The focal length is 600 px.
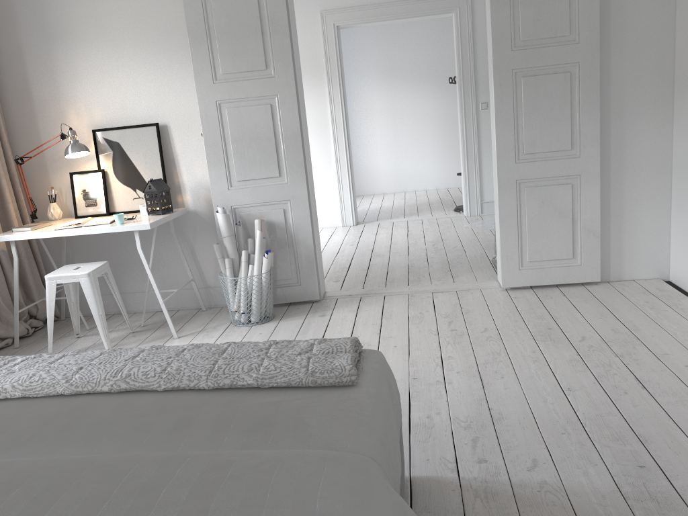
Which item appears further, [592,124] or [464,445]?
[592,124]

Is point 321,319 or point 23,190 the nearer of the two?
point 321,319

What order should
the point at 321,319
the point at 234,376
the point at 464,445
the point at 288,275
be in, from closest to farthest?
the point at 234,376
the point at 464,445
the point at 321,319
the point at 288,275

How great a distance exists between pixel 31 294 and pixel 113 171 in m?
1.08

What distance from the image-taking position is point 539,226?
406 cm

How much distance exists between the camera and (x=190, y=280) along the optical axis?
4362mm

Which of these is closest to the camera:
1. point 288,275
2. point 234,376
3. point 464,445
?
point 234,376

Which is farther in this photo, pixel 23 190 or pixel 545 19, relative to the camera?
pixel 23 190

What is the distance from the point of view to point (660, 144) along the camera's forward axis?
3924mm

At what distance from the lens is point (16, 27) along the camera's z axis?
4175 millimetres

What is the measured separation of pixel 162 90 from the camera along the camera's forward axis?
4.17 meters

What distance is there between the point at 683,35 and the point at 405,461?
3.15 m

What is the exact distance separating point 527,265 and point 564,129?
940 mm

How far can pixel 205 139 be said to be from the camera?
407 centimetres

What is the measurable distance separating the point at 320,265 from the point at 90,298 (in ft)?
5.31

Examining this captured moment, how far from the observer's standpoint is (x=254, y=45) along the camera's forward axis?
395 cm

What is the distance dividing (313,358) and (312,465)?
19.9 inches

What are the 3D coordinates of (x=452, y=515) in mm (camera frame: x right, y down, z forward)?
(353, 845, 1939)

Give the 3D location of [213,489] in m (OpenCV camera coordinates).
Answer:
(-0.26, 0.47, 1.20)

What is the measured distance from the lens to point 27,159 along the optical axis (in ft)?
14.4

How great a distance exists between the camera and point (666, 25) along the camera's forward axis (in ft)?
12.3

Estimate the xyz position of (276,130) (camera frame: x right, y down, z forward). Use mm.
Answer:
(-463, -859, 4088)

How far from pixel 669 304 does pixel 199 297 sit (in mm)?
3159
